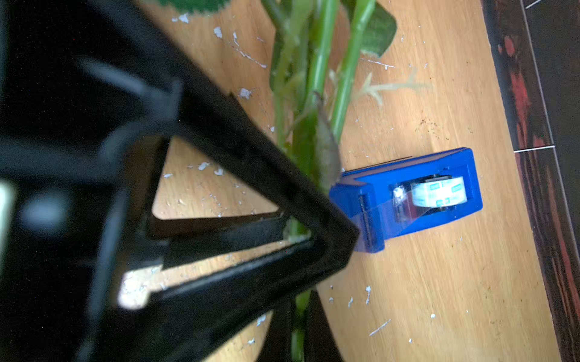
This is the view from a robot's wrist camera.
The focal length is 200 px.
How far ahead of your fingertips is the blue tape dispenser, counting only the way the gripper faces? [mm] Roughly is fine.
76 millimetres
To grab the blue tape dispenser, do I steer left or right?
right
